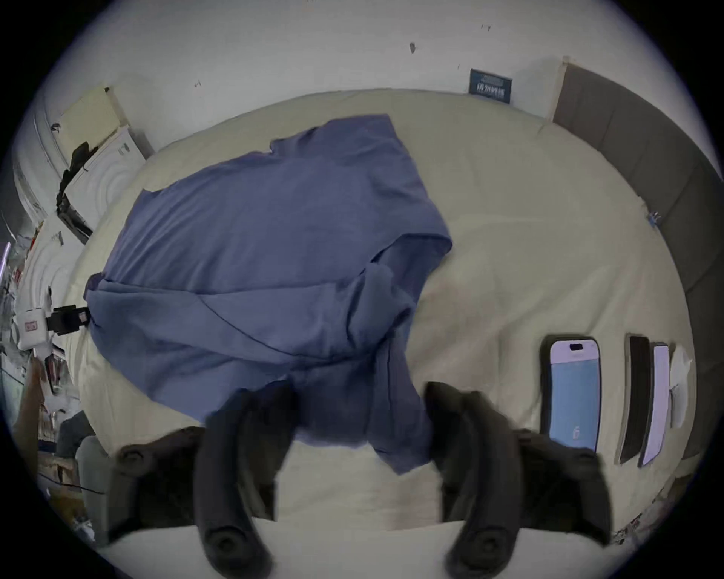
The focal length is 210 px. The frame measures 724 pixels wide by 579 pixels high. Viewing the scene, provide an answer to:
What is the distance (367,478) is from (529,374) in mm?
131

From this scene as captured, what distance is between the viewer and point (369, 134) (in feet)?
0.77

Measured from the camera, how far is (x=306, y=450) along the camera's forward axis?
0.11 m

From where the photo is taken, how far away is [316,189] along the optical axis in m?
0.21

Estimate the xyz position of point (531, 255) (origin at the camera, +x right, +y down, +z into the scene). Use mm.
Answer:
(155, -31, 156)

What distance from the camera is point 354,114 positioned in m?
0.35

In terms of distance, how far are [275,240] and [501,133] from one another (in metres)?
0.45

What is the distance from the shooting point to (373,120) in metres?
0.25

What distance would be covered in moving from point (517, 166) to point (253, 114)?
0.85m

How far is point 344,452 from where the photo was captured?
10.8cm

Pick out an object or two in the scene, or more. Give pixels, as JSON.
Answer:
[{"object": "phone", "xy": [573, 392]}]

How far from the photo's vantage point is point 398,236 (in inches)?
6.43

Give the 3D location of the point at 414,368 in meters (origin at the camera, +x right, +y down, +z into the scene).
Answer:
(0.033, 0.050, 0.128)

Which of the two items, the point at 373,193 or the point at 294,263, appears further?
the point at 373,193

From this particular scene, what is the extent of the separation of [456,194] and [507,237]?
0.07 m

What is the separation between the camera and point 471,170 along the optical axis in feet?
0.71

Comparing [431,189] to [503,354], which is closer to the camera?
[503,354]

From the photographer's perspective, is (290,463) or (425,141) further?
(425,141)
